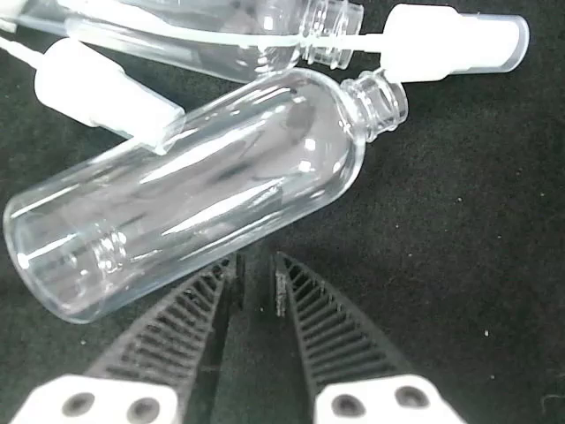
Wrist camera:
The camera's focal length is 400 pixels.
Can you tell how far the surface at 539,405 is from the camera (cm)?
Approx. 13.6 centimeters.
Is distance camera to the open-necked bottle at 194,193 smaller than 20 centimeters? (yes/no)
Yes.
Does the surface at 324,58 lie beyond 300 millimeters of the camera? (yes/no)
No.
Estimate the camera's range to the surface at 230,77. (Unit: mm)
Approx. 137 millimeters.
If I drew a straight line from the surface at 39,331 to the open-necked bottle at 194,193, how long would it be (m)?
Approx. 0.074 meters.
